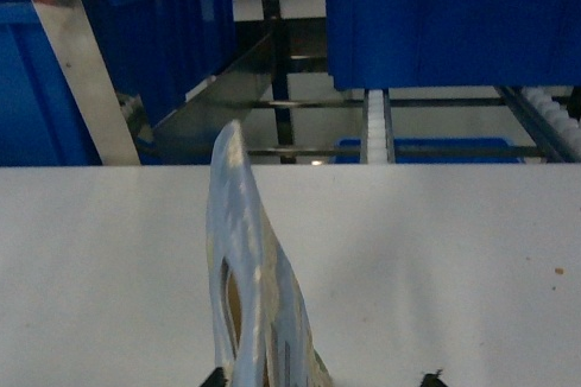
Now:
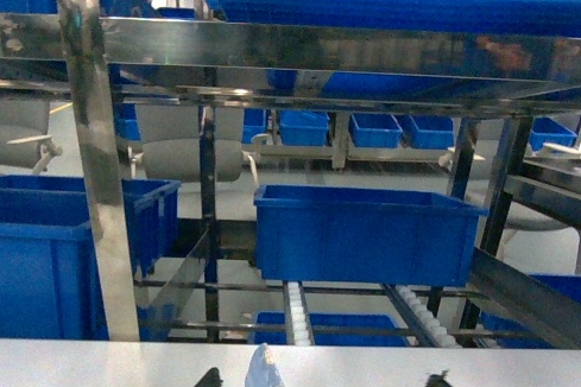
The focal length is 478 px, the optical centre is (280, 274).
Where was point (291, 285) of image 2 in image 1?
[373, 94]
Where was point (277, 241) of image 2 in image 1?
[353, 32]
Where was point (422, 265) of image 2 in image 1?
[568, 54]
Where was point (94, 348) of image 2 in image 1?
[80, 175]
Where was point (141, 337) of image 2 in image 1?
[144, 160]
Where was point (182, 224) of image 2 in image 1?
[241, 31]
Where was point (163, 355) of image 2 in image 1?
[165, 183]
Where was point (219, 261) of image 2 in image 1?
[290, 76]
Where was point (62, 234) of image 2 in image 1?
[18, 12]
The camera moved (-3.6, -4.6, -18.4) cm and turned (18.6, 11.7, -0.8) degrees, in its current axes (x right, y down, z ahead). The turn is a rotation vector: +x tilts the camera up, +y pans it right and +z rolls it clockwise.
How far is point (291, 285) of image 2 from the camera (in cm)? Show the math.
Same point in image 1: (373, 94)
Lens distortion: small
Corrected for the turn = (373, 94) rotated by (-18.6, -11.7, 0.8) degrees = (272, 260)
Disparity in y = 260 - 285 = -25 px
Pixels from centre = 260 - 274 = -14 px
Depth = (focal length · move down - pixels from centre · move ahead) / disparity = (478 · (-4.6) - (-14) · (-18.4)) / (-25) = (-2198.8 - 257.6) / (-25) = -2456.4 / (-25) = 98.3 cm
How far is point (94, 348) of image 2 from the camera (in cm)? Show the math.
Same point in image 1: (80, 175)
Lens distortion: small
Corrected for the turn = (80, 175) rotated by (-18.6, -11.7, 0.8) degrees = (-43, 326)
Disparity in x = -43 - 94 = -137 px
Pixels from centre = -43 - 280 = -323 px
Depth = (focal length · move right - pixels from centre · move ahead) / disparity = (478 · (-3.6) - (-323) · (-18.4)) / (-137) = (-1720.8 - 5943.2) / (-137) = -7664 / (-137) = 55.9 cm
